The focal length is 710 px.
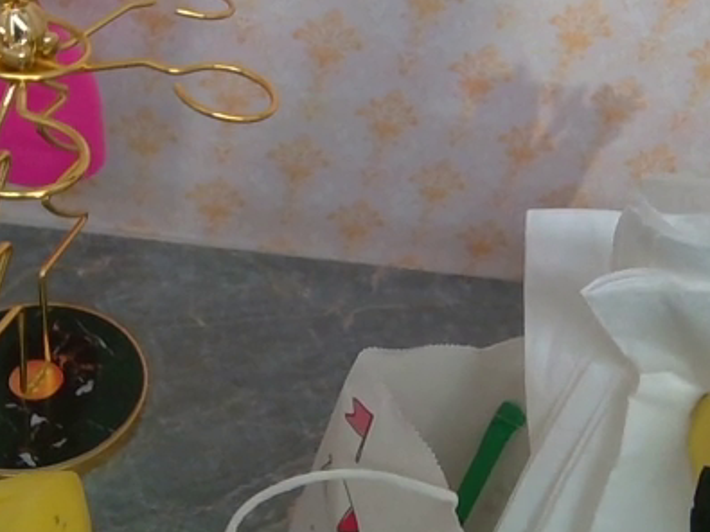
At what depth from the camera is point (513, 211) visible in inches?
29.28

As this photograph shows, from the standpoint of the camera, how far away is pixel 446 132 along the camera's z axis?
2.203 feet

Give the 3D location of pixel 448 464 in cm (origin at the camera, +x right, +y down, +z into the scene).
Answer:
(5.1, 10.8, 38.6)

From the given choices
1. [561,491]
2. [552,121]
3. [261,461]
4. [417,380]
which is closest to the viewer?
[561,491]

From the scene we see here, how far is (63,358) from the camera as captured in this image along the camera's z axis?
544 mm

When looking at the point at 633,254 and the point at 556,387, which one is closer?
the point at 633,254

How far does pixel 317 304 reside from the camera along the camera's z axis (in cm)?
68.2

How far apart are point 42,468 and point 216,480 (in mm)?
118

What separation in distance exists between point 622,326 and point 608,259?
0.04m

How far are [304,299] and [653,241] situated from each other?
0.51 m

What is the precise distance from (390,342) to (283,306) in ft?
0.35

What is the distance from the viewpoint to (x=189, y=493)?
512 mm

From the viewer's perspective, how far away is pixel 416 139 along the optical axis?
0.67m

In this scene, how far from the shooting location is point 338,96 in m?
0.64

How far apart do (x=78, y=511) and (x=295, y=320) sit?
564 mm

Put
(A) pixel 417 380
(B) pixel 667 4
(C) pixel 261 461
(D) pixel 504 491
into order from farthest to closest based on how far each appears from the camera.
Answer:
(B) pixel 667 4
(C) pixel 261 461
(D) pixel 504 491
(A) pixel 417 380

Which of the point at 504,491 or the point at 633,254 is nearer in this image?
the point at 633,254

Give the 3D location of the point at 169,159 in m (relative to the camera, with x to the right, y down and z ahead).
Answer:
(-0.173, -0.101, 0.666)

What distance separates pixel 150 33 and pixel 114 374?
10.96 inches

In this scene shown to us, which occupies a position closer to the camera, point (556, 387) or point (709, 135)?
point (556, 387)

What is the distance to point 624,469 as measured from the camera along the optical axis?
22.1 centimetres

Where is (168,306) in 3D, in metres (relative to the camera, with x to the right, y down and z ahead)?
(-0.165, 0.036, 0.634)

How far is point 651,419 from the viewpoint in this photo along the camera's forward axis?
0.722ft
